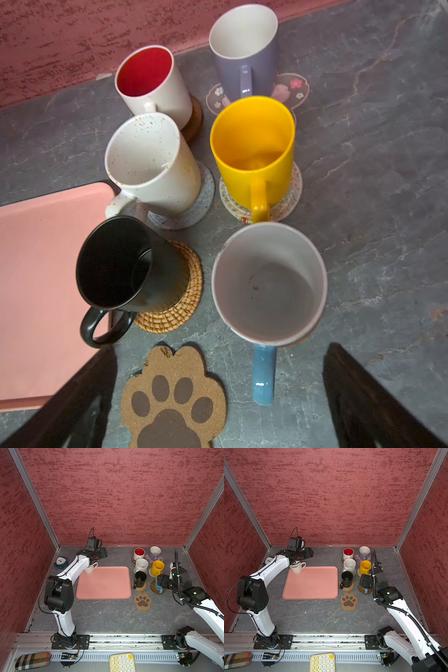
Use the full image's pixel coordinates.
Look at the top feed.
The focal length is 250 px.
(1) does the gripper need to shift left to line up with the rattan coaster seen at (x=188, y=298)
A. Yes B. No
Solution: A
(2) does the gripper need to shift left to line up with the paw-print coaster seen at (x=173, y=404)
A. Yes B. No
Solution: A
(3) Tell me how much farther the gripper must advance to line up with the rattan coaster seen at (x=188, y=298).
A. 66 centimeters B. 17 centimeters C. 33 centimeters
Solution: B
